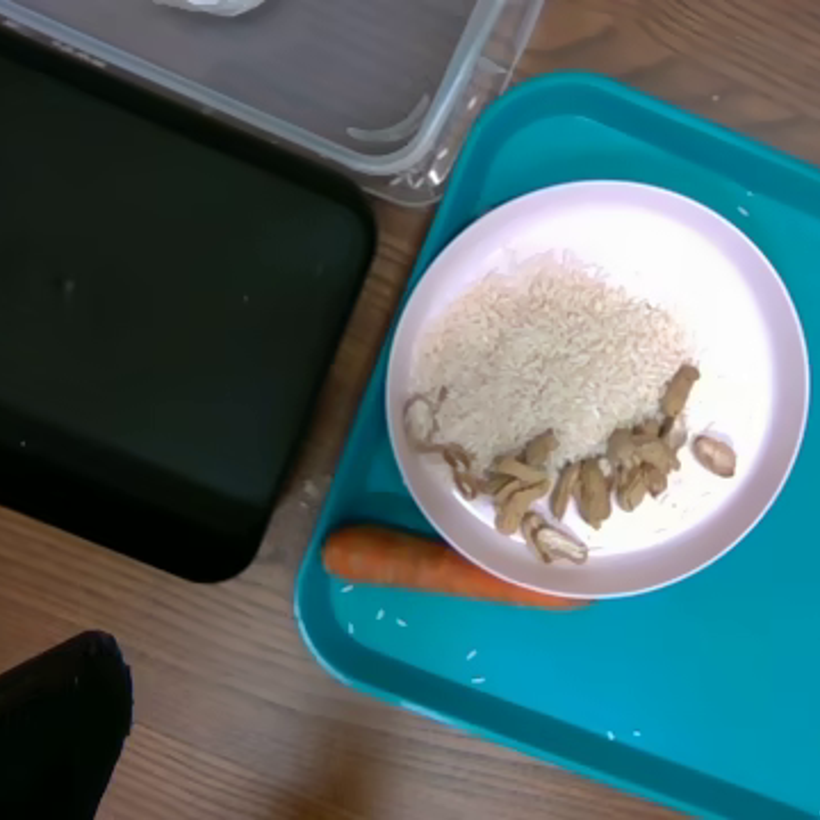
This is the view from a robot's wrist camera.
How wide is the rice at (554, 354), so I know how far to open the claw?
Maybe 0.100 m.
How wide is the plate, so I know how far to open the claw?
Just about 0.188 m.
